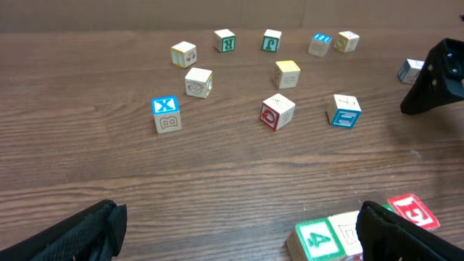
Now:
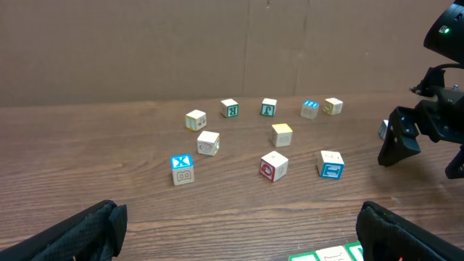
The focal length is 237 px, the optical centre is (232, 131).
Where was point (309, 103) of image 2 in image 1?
[320, 37]
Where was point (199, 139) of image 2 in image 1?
[188, 78]
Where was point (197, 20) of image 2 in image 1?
out of view
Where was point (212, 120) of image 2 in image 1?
[204, 55]
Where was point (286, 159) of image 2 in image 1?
[293, 104]
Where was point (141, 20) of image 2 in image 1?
out of view
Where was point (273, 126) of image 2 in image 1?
[277, 63]
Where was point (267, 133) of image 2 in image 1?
[269, 71]
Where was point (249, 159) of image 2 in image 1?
[248, 102]
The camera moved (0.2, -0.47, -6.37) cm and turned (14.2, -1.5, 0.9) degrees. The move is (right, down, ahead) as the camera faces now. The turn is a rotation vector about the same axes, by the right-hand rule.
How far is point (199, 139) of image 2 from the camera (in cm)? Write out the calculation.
Match in image 1: (188, 78)
Lens distortion: small
With the camera's turn undone = (188, 78) rotated by (-14.2, 1.5, -0.9) degrees = (195, 138)
Disparity in x = 195 − 199 = -4 px, too small to triangulate
Depth by eye ≈ 39.5 cm
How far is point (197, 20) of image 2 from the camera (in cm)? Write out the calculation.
Match in image 1: out of view, so can't triangulate
Depth by eye ≈ 53.2 cm
